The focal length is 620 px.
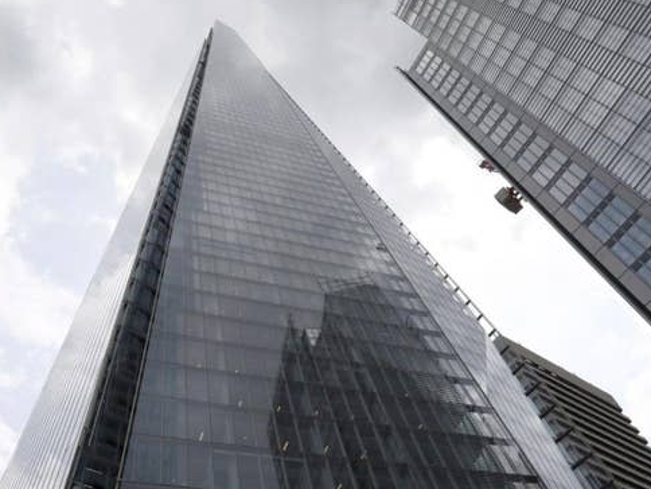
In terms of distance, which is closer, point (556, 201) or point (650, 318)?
point (650, 318)

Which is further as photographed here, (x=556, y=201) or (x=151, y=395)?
(x=556, y=201)

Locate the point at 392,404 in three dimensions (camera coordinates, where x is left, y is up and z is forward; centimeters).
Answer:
(-446, -1085, 4207)

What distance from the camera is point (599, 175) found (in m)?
62.0

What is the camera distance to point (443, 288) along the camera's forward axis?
75349 mm

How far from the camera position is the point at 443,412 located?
144 feet

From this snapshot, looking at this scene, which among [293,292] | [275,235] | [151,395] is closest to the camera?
[151,395]

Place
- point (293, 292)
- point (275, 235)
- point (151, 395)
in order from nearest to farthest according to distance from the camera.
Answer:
point (151, 395) → point (293, 292) → point (275, 235)

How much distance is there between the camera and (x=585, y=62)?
6746cm

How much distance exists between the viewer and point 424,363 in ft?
162

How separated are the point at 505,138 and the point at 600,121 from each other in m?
15.2

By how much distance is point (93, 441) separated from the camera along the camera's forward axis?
32.3 metres

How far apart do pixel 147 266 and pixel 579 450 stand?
48.7m

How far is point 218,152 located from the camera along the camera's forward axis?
77.0 metres

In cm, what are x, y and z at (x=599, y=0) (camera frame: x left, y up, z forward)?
(-2861, 2556, 6774)

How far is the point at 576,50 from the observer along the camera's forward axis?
228ft

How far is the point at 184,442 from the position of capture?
32.3m

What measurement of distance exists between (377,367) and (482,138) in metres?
45.2

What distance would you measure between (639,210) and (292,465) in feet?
133

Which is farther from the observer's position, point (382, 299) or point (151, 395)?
point (382, 299)

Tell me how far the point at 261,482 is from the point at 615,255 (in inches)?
1642

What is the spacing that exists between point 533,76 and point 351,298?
127ft

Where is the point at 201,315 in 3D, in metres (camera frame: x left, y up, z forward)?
(8.97, -5.13, 43.76)
